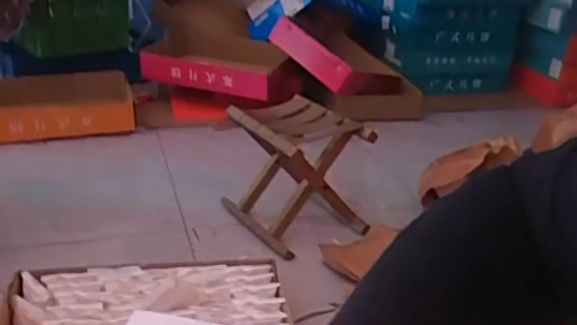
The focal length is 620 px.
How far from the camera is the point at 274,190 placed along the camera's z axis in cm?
148.6

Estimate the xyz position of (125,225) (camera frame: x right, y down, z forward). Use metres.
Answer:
(-0.350, 0.135, 1.349)

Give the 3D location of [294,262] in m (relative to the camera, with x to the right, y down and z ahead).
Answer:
(0.013, 0.209, 1.303)

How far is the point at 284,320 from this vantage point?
1.045 metres

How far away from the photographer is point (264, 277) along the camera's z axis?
1.120 m

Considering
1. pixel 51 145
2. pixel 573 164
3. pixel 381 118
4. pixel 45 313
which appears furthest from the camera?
pixel 381 118

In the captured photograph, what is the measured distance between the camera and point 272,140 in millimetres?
1251

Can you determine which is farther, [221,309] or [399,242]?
[221,309]

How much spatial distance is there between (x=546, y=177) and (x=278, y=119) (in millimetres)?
1147

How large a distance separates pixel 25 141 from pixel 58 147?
3.45 inches

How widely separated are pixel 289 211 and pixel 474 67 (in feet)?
4.327

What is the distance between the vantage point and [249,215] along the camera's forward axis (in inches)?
58.68

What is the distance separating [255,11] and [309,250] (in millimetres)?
1236

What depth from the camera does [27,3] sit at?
74.34 inches

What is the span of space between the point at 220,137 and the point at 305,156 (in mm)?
565

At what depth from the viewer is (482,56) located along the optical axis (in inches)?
93.82

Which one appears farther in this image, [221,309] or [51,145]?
[51,145]

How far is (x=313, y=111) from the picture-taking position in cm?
143.6

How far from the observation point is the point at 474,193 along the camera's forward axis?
1.167ft

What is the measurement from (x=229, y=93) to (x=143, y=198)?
1.668 feet

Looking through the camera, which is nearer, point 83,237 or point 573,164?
point 573,164

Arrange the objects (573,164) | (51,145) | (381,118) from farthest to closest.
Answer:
(381,118) > (51,145) > (573,164)

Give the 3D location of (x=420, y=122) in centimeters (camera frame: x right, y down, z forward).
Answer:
(44.4, -13.5, 208.3)
